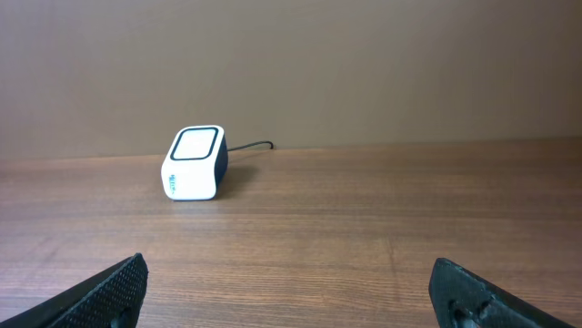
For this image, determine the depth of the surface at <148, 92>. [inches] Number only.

24.4

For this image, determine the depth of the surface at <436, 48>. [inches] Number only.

20.8

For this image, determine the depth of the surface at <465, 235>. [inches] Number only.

14.0

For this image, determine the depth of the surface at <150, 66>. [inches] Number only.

23.4

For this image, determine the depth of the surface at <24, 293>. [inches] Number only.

13.3

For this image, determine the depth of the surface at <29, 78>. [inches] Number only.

24.8

